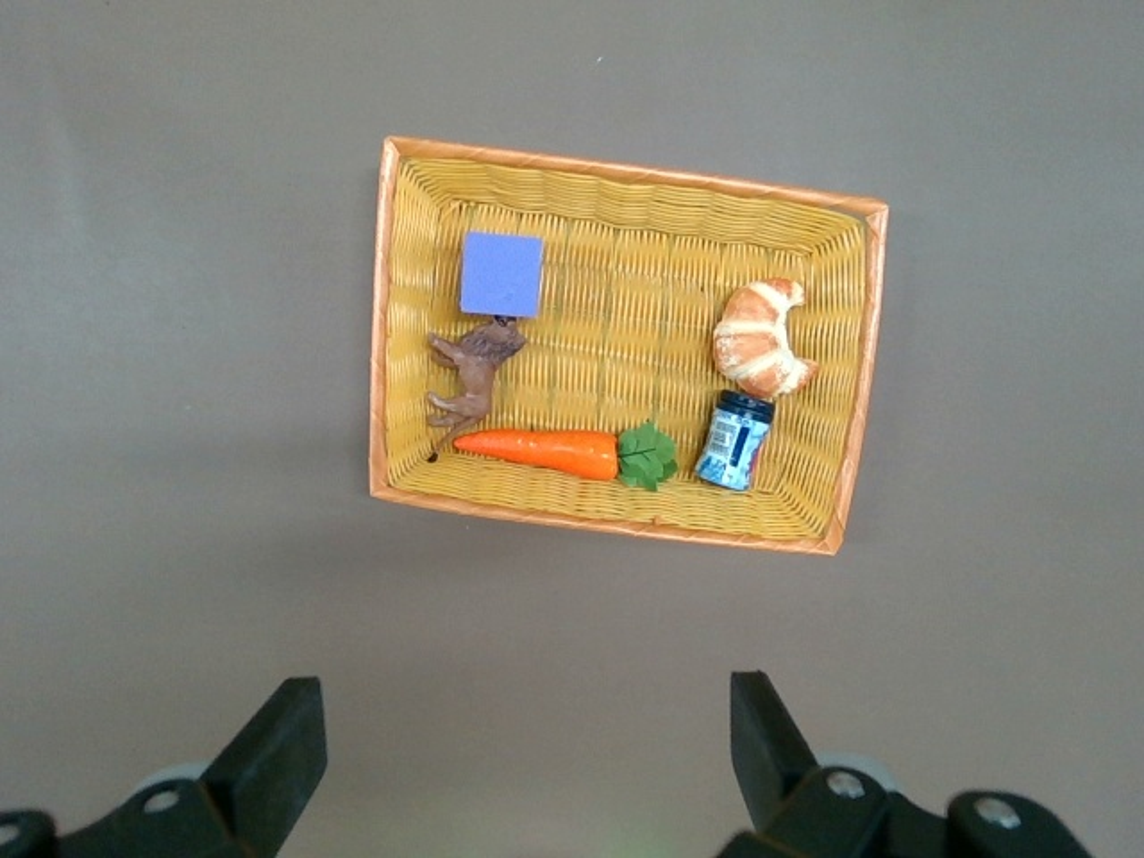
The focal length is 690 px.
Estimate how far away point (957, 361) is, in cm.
59.6
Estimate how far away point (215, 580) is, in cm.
62.1
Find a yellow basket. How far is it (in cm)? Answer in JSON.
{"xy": [649, 249], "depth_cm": 58.3}
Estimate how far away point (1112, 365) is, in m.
0.596
